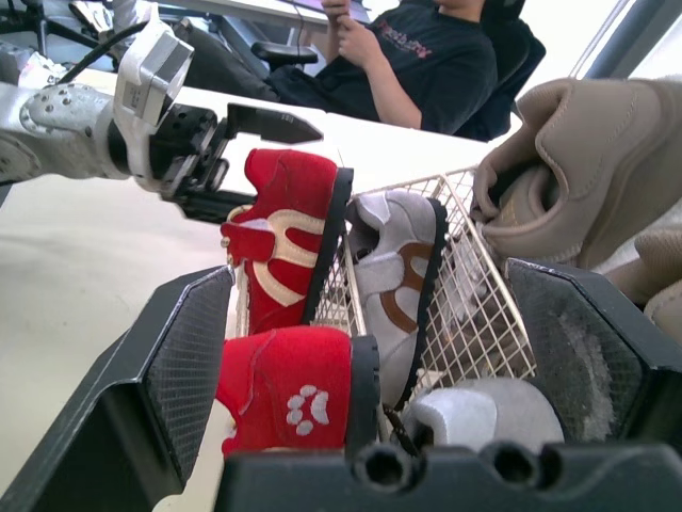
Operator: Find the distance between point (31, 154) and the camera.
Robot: 0.304 meters
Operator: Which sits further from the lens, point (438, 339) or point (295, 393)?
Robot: point (438, 339)
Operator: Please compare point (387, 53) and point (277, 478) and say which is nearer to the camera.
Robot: point (277, 478)
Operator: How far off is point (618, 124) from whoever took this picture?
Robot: 0.168 meters
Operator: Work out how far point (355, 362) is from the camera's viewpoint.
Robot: 0.172 meters
